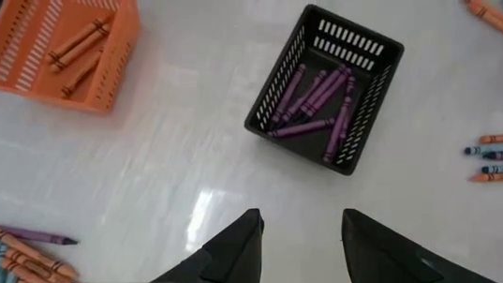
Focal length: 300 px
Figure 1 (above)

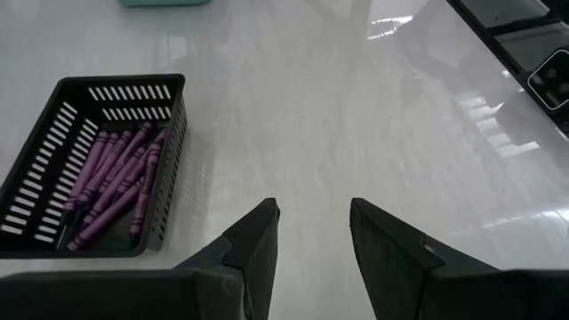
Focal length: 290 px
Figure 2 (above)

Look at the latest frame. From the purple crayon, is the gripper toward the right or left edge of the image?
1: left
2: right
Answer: 2
